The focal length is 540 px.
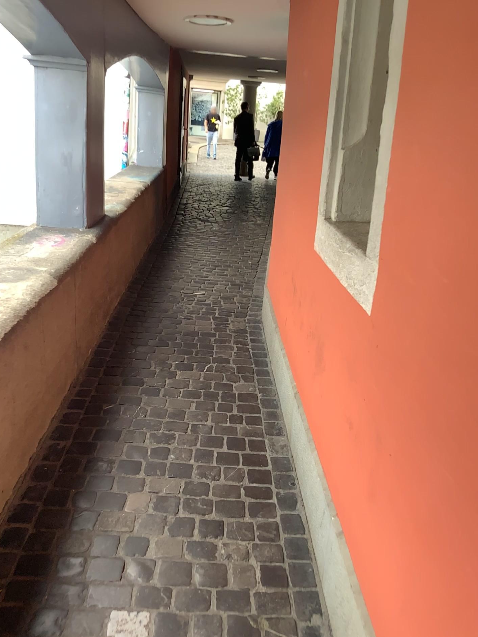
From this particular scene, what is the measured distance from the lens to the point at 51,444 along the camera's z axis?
215 cm

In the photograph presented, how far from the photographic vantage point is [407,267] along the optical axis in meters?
1.13

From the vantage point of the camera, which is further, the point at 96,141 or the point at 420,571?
the point at 96,141

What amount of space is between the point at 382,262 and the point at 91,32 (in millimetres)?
2112

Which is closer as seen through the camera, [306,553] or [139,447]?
[306,553]

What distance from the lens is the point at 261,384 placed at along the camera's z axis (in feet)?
9.02

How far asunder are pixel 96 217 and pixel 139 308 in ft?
2.48

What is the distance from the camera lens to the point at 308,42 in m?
2.29

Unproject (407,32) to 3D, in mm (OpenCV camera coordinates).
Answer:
(361, -612, 1146)

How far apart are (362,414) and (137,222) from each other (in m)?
3.18

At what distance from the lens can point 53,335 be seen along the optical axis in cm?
213

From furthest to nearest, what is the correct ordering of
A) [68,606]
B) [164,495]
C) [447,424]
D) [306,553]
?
[164,495]
[306,553]
[68,606]
[447,424]

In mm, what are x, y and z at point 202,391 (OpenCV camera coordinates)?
(-177, 357, 2631)

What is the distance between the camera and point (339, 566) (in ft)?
5.04

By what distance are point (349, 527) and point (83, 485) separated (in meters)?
0.99

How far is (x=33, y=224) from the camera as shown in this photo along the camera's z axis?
9.52 ft

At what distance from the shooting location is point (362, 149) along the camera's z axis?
1.89 metres

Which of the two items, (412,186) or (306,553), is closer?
(412,186)

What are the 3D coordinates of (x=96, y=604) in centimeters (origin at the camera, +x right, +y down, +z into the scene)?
(-39, 79, 150)

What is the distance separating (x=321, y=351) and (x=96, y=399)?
113 cm

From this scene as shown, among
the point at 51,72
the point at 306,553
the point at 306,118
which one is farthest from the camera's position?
the point at 51,72

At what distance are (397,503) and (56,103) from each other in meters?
2.62

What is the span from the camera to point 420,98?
1.08 meters
